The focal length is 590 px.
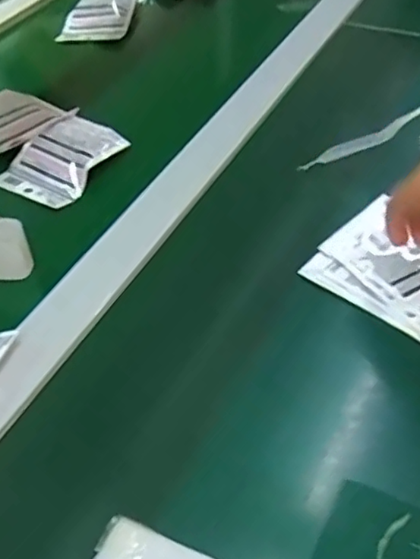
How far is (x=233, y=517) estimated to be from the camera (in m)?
0.673

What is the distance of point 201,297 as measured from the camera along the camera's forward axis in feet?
2.339

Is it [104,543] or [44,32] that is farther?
[44,32]

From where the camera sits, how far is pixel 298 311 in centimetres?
69.2

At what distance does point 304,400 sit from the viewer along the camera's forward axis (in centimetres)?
69.5

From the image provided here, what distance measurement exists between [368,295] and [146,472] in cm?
36.0

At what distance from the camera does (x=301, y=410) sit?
0.695 metres

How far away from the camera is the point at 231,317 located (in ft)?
2.336

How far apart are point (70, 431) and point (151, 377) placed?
0.384 feet

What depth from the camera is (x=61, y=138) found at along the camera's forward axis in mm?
633

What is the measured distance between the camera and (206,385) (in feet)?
2.341

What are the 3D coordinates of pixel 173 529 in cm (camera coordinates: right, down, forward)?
(-4.2, 28.9, 66.2)

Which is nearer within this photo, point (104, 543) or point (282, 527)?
point (104, 543)

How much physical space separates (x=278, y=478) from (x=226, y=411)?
9.8 cm

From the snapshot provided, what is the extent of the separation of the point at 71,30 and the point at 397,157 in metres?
0.540

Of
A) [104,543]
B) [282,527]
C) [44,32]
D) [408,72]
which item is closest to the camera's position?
[104,543]

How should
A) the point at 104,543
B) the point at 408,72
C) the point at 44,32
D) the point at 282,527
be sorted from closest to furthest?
the point at 104,543 → the point at 282,527 → the point at 408,72 → the point at 44,32

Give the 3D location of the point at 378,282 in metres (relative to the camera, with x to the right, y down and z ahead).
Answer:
(0.136, 0.003, 0.493)

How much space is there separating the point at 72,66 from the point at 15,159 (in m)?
1.008

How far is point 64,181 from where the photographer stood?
615 mm

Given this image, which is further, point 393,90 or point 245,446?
point 393,90

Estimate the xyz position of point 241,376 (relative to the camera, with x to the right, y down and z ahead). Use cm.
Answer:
(3.8, 11.7, 71.1)

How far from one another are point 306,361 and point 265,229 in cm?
16.0
